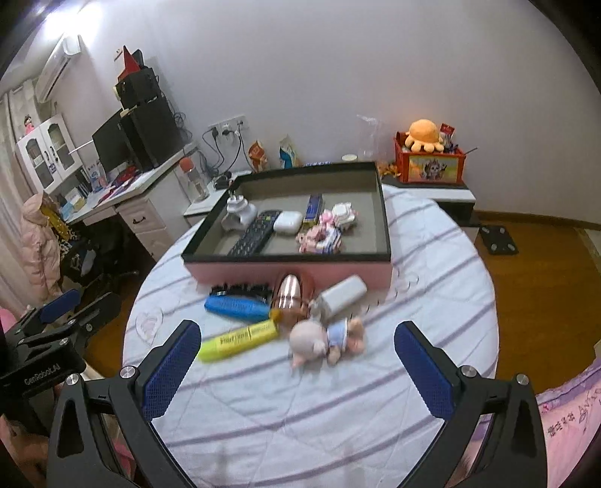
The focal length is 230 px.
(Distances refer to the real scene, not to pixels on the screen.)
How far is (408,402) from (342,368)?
3.02 inches

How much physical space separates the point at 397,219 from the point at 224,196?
12.09 inches

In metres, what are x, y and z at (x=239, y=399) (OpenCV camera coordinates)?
(-0.059, 0.149, 0.206)

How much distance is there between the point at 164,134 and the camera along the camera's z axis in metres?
0.991

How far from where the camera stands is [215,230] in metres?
0.385

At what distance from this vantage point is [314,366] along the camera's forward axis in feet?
0.712

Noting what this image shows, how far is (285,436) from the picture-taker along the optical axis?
0.169 meters

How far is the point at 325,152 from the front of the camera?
1.151 m

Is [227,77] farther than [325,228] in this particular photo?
Yes

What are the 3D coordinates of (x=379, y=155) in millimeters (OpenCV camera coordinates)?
(436, -535, 1074)

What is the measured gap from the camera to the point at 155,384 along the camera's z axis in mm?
63

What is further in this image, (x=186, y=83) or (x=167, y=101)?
(x=167, y=101)

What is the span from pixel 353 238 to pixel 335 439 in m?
0.260

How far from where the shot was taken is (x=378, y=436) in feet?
0.493

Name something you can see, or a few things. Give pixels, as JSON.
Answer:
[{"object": "pink quilt", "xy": [564, 420]}]

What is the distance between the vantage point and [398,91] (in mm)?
816

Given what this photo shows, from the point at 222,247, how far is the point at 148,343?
203 mm

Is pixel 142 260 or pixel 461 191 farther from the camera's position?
pixel 142 260
